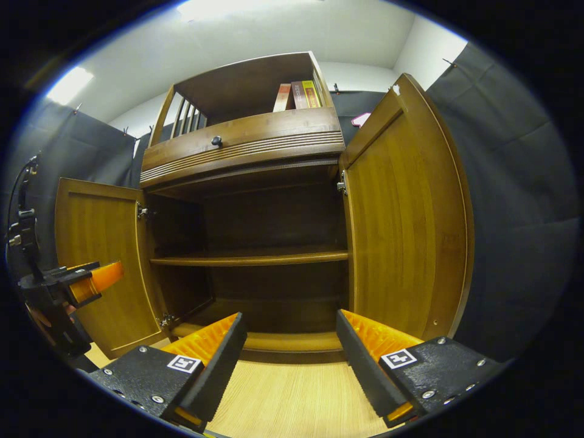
**Question:** Which has the larger depth value, pixel (411, 322) or the dark knob located at (216, 141)? Return JSON.
**Answer:** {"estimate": "dark knob located at (216, 141)"}

**Question:** If I'm looking through this camera, how far away is the brown wooden shoe cabinet located at (245, 143) (cm)? Return JSON.
**Answer:** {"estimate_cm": 40.2}

**Question:** What's the distance to pixel (179, 171) from the camera position (cm)? Return JSON.
**Answer:** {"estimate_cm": 42.1}

**Question:** 38 centimetres: is pixel (230, 108) farther than that from the camera? Return JSON.
**Answer:** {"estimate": true}

**Question:** Please report the distance between the lens and pixel (239, 122). [cm] Return JSON.
**Answer:** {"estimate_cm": 40.8}

**Question:** Pixel (411, 322) is how far from the brown wooden shoe cabinet located at (245, 143) (cm)? Return JSON.
**Answer:** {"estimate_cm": 46.7}

**Question:** Relative to the camera, is pixel (178, 182) farther off than pixel (364, 342)? Return JSON.
**Answer:** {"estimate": true}

